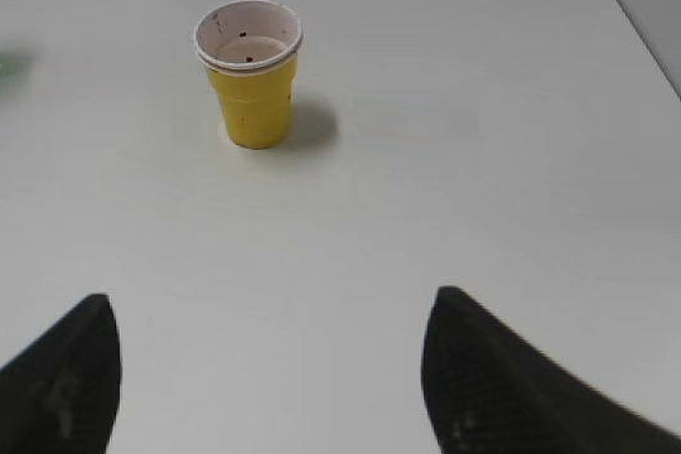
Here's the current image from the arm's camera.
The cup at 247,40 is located 34.9 cm from the end effector's fingertips.
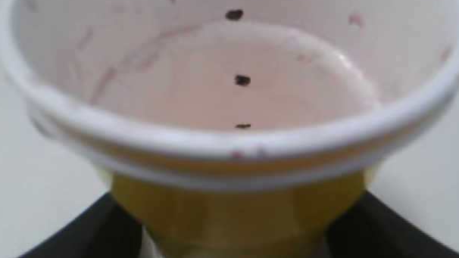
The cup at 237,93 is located 3.9 cm from the end effector's fingertips.
